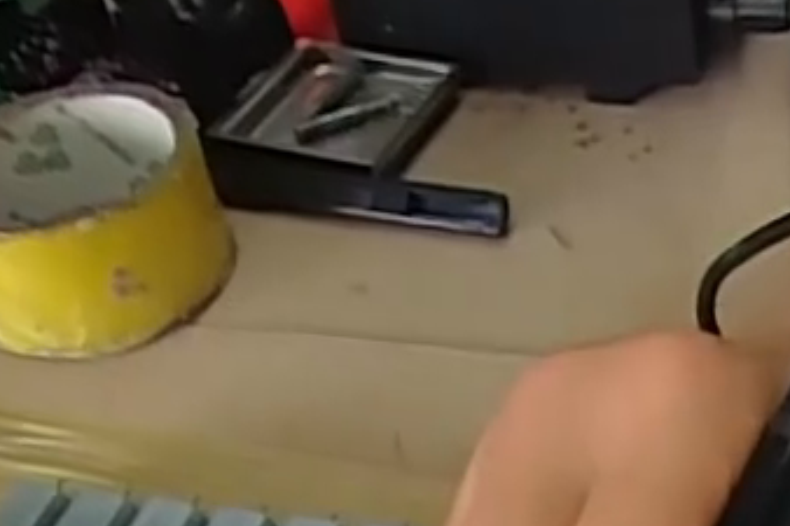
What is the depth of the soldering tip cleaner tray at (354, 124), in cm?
49.8
